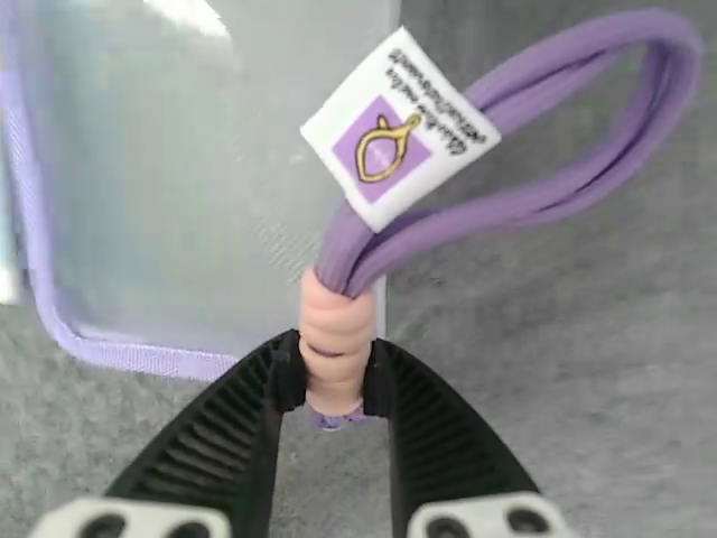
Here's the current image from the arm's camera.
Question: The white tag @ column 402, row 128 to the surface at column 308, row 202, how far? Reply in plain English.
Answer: ~11.7cm

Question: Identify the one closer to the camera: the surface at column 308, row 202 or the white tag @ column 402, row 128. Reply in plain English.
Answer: Pretty sure it's the white tag @ column 402, row 128.

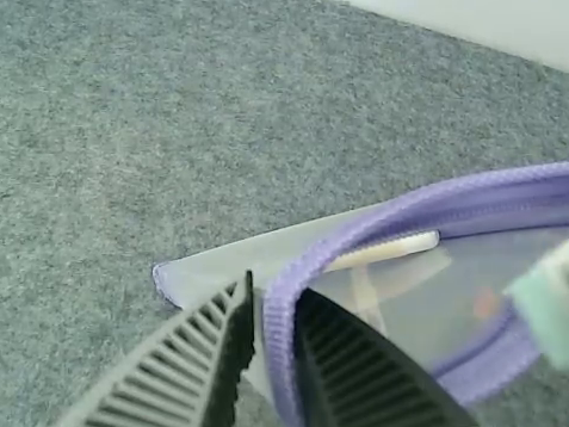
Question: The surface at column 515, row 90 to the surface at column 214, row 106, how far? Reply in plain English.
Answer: ~24.0cm

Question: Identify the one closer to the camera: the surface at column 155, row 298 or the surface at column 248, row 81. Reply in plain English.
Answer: Pretty sure it's the surface at column 155, row 298.

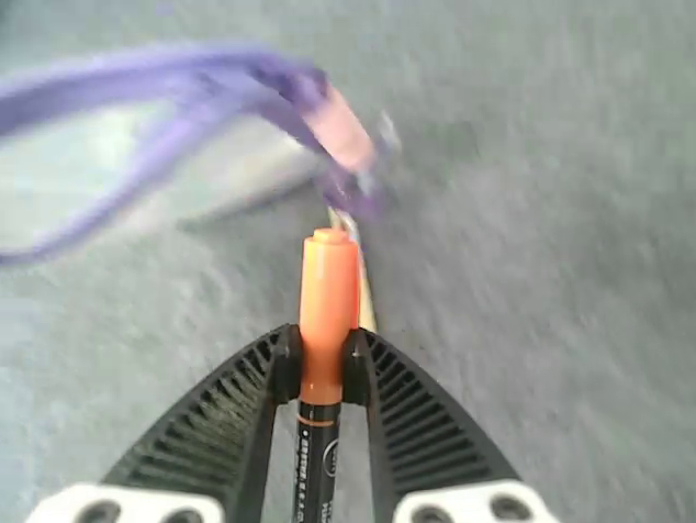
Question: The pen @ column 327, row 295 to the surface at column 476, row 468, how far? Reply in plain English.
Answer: ~5.9cm

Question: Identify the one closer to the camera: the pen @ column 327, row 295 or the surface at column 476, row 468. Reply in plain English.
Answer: Pretty sure it's the surface at column 476, row 468.

